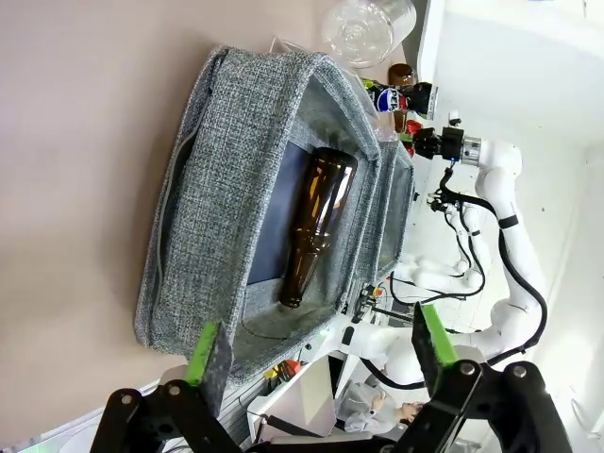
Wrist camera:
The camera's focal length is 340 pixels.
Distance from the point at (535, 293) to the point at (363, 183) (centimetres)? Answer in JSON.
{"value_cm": 66.4}
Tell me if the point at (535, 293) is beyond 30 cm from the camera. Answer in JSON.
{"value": true}
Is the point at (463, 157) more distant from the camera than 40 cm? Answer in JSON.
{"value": true}
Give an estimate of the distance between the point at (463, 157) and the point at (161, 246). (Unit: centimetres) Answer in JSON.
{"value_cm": 86.4}
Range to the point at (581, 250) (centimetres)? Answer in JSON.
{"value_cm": 266.8}
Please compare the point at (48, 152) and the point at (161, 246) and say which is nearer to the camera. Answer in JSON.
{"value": "point at (48, 152)"}
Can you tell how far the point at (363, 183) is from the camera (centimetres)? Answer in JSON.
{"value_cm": 43.6}
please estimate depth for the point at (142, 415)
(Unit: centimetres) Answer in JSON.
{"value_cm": 8.6}
